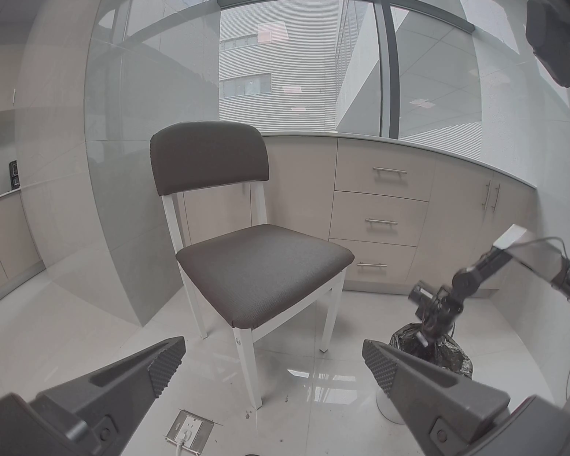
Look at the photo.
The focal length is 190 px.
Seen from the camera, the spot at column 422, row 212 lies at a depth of 77.6 cm.
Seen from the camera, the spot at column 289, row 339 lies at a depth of 70.6 cm.
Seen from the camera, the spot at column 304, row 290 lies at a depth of 35.6 cm.
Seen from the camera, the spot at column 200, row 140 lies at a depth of 49.2 cm.
